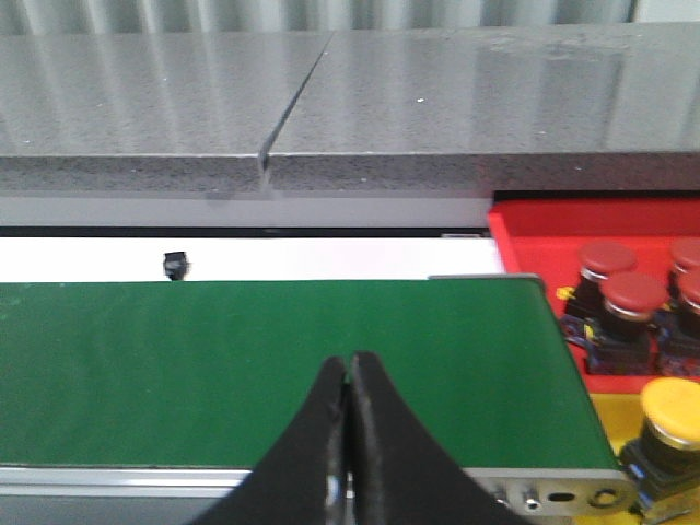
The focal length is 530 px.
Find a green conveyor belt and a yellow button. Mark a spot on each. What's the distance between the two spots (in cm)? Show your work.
Green conveyor belt: at (183, 374), depth: about 29.9 cm
Yellow button: at (669, 398), depth: about 26.0 cm
Difference across the image: about 24.7 cm
Depth difference = 29.9 - 26.0 = 3.9 cm
Straight-line distance = sqrt(difference across the image^2 + depth difference^2) = sqrt(24.7^2 + 3.9^2) = 25.0 cm
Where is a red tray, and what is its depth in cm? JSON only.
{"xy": [538, 234], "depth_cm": 53.2}
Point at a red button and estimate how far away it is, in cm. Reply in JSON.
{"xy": [630, 290], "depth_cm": 33.1}
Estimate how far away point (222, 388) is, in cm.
28.9
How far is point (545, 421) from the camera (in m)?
0.26
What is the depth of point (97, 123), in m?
0.59
